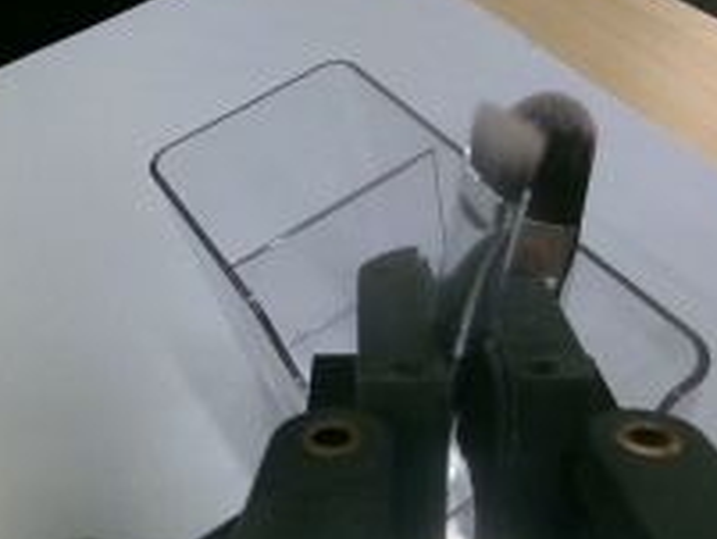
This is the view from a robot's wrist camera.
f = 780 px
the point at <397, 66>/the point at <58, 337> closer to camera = The point at <58, 337>.
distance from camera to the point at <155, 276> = 31 centimetres.
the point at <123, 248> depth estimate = 32 centimetres.
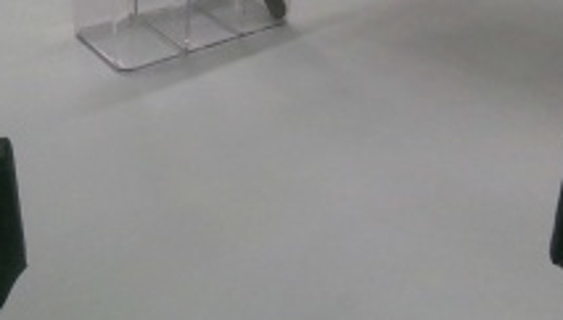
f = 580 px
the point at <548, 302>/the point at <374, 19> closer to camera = The point at <548, 302>.
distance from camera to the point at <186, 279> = 20 centimetres.
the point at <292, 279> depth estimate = 21 centimetres.
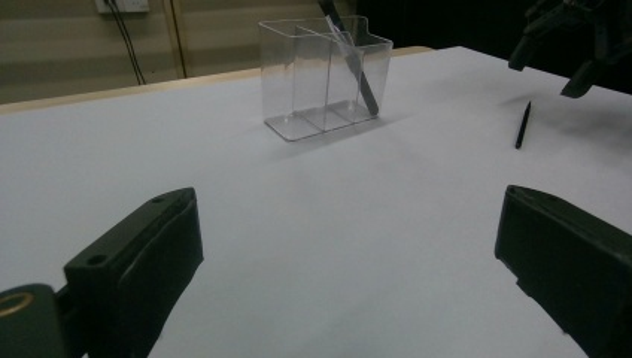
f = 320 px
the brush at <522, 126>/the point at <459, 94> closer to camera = The brush at <522, 126>.
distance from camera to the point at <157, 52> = 134 centimetres.
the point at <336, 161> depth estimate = 30 centimetres.
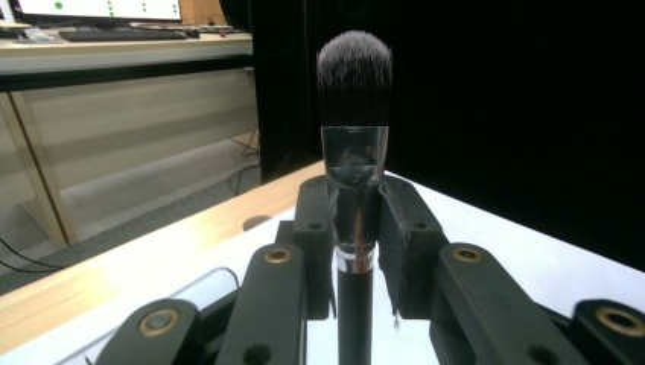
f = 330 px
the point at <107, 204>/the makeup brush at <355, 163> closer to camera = The makeup brush at <355, 163>.
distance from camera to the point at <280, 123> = 147 centimetres.
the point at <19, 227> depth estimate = 134 centimetres.
